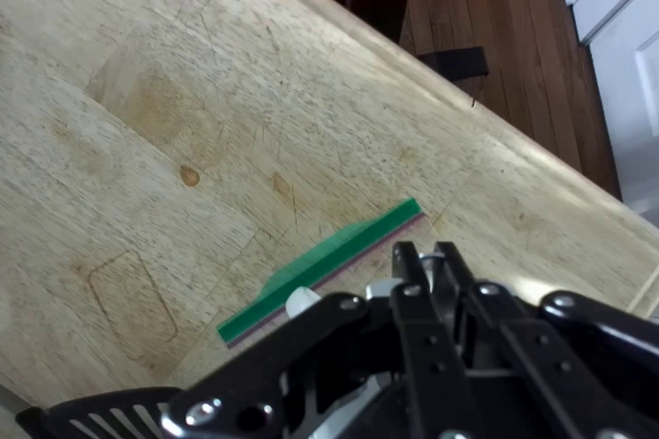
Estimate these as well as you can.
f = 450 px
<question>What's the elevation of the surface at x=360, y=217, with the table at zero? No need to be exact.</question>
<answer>0.00 m.</answer>
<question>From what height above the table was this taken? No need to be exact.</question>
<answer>0.32 m.</answer>
